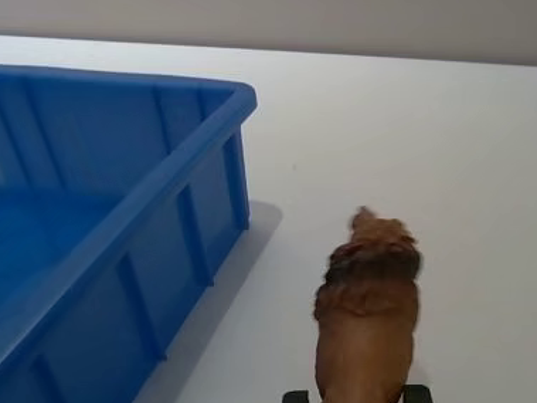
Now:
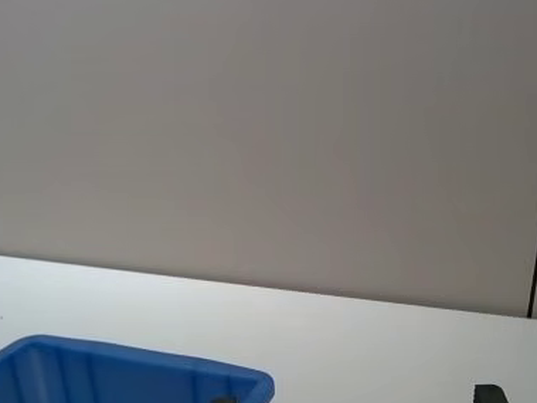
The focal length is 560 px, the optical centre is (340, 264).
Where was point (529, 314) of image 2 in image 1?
out of view
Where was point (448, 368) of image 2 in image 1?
[458, 115]
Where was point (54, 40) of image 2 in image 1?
out of view
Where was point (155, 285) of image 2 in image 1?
[115, 53]
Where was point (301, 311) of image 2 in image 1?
[286, 70]
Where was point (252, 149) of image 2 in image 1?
out of view
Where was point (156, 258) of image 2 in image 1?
[113, 24]
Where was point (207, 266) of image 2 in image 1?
[174, 28]
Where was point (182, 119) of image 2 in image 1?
out of view
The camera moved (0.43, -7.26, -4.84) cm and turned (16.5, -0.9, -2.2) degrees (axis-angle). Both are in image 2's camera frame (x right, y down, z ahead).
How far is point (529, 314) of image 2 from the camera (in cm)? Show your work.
In image 1: out of view, so can't triangulate
Estimated depth ≈ 56.1 cm
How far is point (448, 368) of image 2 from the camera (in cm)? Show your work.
In image 1: (458, 115)
Lens distortion: small
Without the rotation = (458, 115) rotated by (-16.5, 0.9, 2.2) degrees = (466, 284)
Shift in y = 284 - 368 = -84 px
Pixels from centre = 284 - 264 = 20 px
Depth = (focal length * move down - pixels from centre * move ahead) / shift = (560 * (-7.26) - 20 * (-4.84)) / (-84) = (-4065.6 - (-96.8)) / (-84) = -3968.8 / (-84) = 47.2 cm
